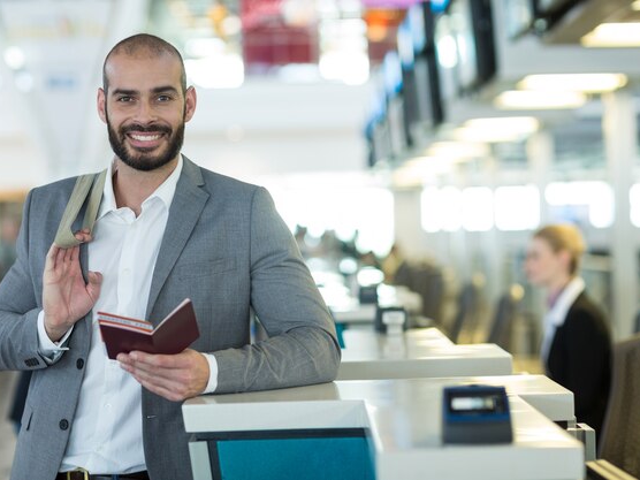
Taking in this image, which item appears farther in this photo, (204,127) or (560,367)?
(204,127)

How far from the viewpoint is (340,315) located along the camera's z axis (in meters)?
4.89

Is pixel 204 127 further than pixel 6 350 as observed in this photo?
Yes

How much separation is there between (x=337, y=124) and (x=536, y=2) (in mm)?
15242

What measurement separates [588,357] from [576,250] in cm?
91

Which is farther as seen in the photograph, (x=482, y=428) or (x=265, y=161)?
(x=265, y=161)

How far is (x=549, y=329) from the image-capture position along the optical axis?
4.50 m

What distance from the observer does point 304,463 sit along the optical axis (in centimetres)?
200

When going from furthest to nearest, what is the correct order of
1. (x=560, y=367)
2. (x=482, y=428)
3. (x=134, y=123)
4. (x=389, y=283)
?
(x=389, y=283) > (x=560, y=367) > (x=134, y=123) > (x=482, y=428)

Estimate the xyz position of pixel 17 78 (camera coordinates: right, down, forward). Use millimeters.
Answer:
(-4037, -2153, 13932)

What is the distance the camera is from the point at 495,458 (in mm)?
1559

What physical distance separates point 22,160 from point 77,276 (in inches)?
746

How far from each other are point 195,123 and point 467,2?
13.6 meters

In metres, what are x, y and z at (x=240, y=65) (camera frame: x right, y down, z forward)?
(-1.51, -3.31, 19.75)

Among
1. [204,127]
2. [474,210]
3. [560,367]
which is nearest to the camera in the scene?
[560,367]

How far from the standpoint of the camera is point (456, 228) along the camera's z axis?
50.4ft

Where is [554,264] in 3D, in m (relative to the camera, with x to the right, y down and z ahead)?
(1.07, 0.11, 4.75)

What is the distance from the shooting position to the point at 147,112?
2.18 meters

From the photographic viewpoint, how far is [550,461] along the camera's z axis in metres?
1.56

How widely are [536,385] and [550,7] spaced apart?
7.19 feet

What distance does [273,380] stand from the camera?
208cm

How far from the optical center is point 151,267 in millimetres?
2262

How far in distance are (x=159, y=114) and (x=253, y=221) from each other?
0.31 m
